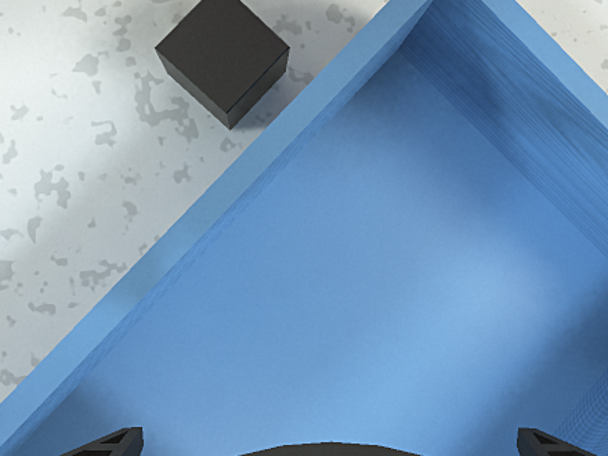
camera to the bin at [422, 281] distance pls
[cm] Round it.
25cm.
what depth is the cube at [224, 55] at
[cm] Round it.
22cm.
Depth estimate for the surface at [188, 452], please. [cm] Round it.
25cm.
